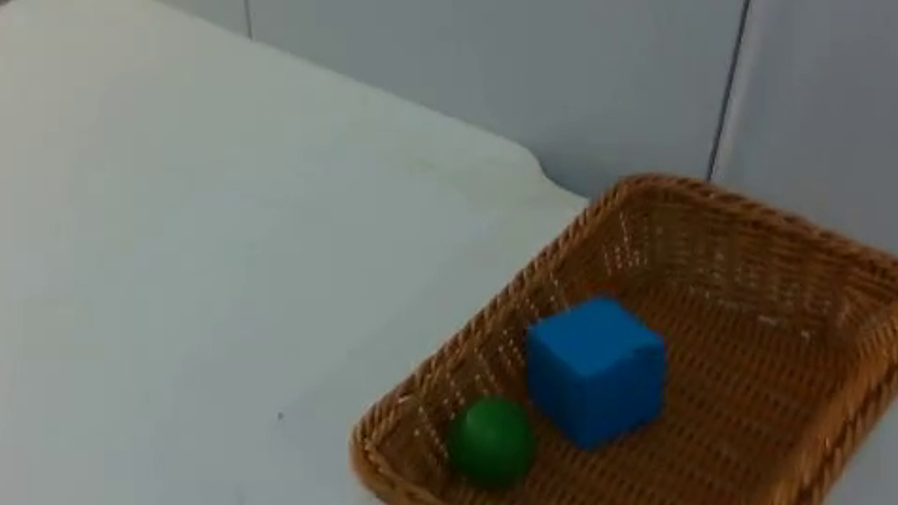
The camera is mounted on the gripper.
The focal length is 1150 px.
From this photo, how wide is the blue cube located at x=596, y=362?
7.5 cm
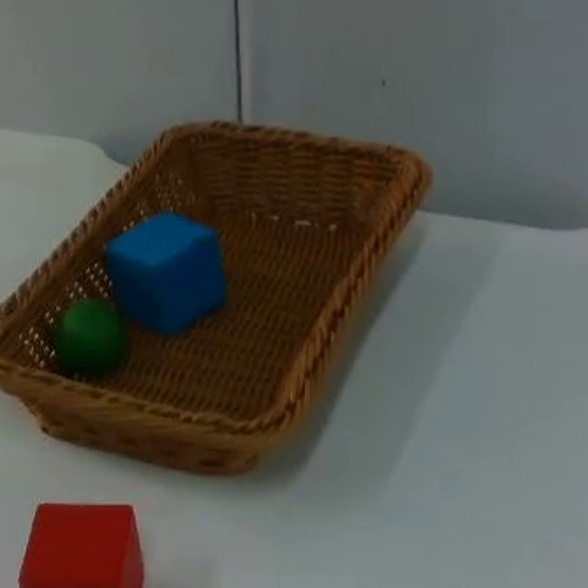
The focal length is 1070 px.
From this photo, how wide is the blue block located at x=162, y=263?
6.7 cm
